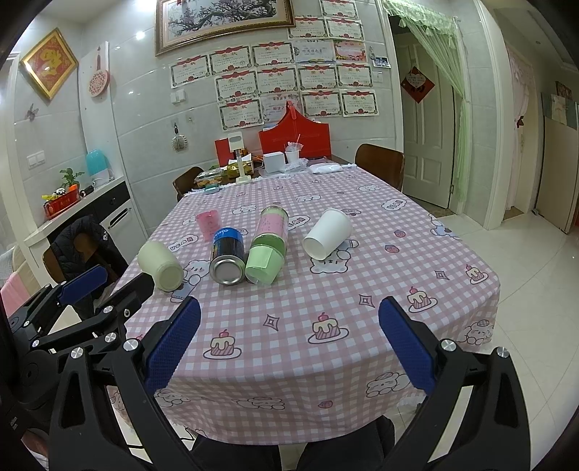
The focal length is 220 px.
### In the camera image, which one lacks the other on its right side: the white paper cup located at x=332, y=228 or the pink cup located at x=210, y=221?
the white paper cup

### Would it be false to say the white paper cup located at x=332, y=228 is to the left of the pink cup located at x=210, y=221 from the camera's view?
yes

